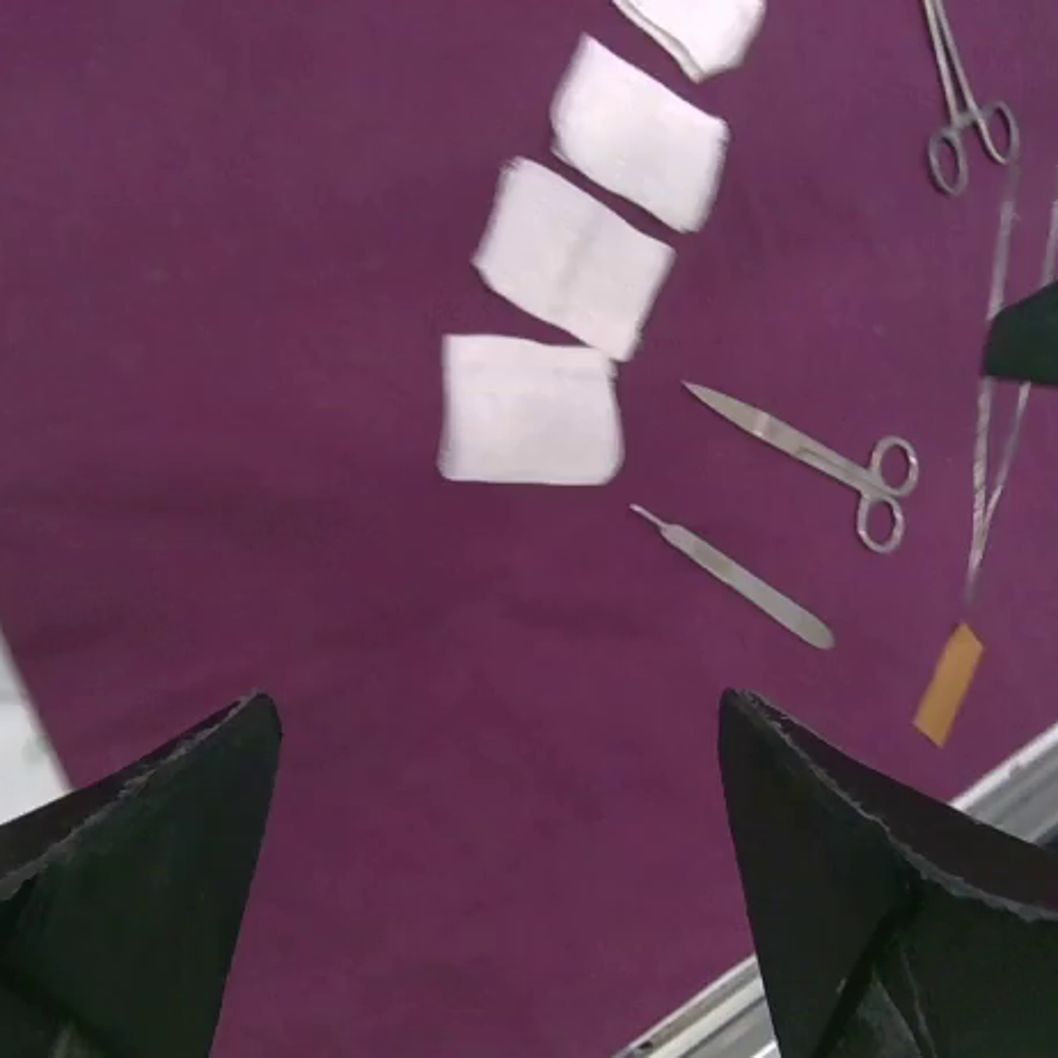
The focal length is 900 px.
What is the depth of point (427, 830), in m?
0.300
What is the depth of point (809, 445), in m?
0.375
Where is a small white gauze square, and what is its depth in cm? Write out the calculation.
Location: (557, 250)
Edge pixels: (492, 215), (651, 302)
Span in the image = √((651 - 492)² + (302 - 215)²) = 181 px
Actual span ≈ 6.8 cm
Depth = focal length · actual span / span in the image = 900 · 6.8 / 181 = 33.8 cm
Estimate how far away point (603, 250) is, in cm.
32.2
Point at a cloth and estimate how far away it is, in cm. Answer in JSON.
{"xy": [154, 246], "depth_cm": 25.0}
